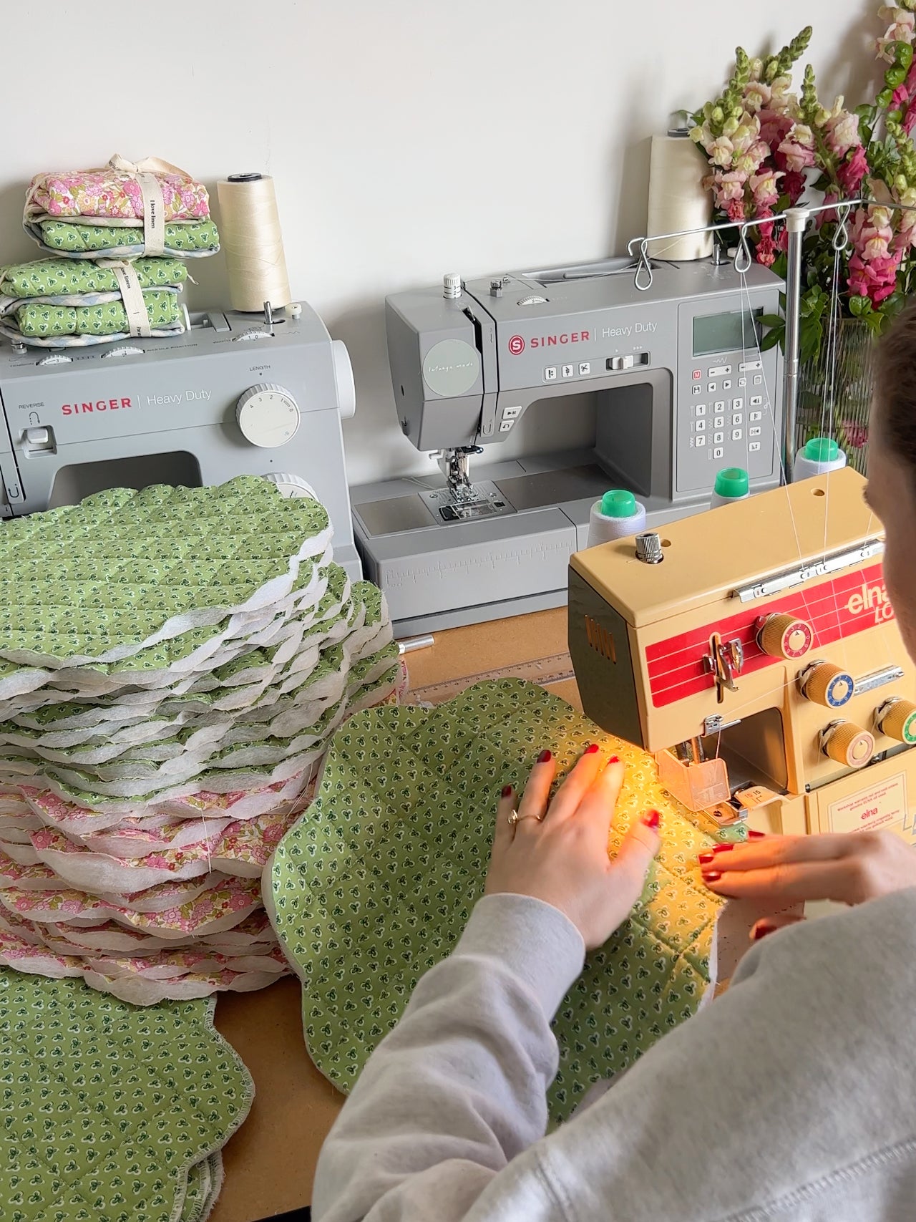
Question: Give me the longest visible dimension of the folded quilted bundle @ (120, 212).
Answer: Roughly 0.5 ft.

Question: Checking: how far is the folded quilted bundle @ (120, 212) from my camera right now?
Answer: I'd say 5.0 ft.

